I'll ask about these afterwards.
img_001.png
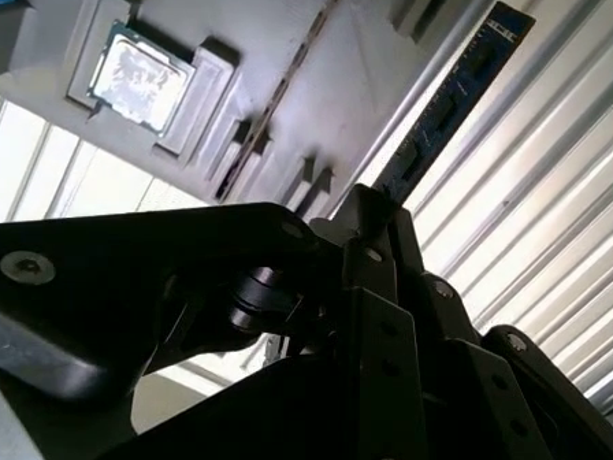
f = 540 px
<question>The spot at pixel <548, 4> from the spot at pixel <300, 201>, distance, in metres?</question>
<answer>0.140 m.</answer>
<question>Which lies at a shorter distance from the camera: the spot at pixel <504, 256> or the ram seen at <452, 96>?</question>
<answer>The ram seen at <452, 96>.</answer>
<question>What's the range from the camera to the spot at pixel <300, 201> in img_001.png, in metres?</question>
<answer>0.258 m.</answer>
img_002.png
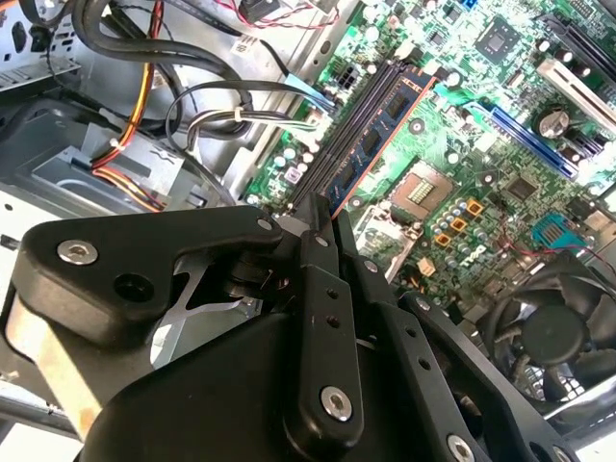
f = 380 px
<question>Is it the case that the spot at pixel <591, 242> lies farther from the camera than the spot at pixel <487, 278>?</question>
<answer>Nope.</answer>
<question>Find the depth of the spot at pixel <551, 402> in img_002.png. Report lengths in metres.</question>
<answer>0.238 m.</answer>
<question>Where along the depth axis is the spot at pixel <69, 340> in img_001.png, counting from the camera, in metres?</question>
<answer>0.069 m.</answer>
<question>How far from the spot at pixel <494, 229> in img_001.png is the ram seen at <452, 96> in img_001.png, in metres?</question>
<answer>0.162 m.</answer>
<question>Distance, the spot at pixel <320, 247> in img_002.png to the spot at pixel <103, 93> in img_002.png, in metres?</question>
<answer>0.244 m.</answer>
